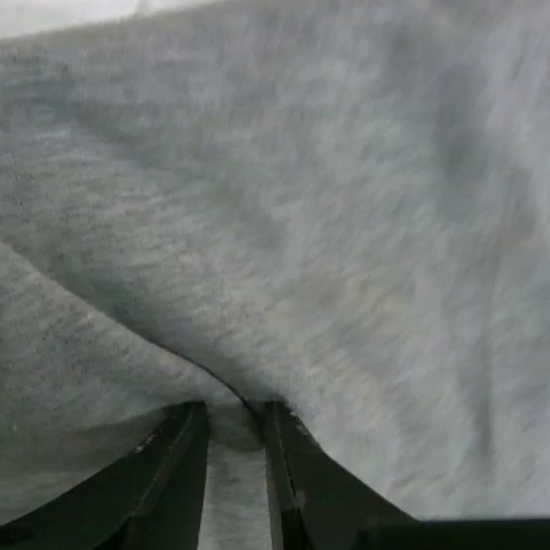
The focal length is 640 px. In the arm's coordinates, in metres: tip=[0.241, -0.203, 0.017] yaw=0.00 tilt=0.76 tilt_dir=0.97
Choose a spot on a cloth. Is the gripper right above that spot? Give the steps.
Cloth: pixel (456, 213)
Spot straight below the gripper: (231, 416)
Offset right in the image ≈ 0.068 m
Offset up in the image ≈ 0.044 m
Image right, in the arm's axes = (cos(yaw), sin(yaw)) = (cos(0.00), sin(0.00)) = (1.000, 0.000)
Image up, in the arm's axes = (-sin(yaw), cos(yaw)) = (0.000, 1.000)
Move = offset right × image right + offset up × image up = 0.068 × (1.000, 0.000) + 0.044 × (0.000, 1.000) = (0.068, 0.044) m
New position = tip + move = (0.241, -0.203) + (0.068, 0.044) = (0.309, -0.159) m
Distance to move = √(0.068² + 0.044²) = 0.081 m
Lined up (within 0.02 m)? 0.081 ≥ 0.02, so no
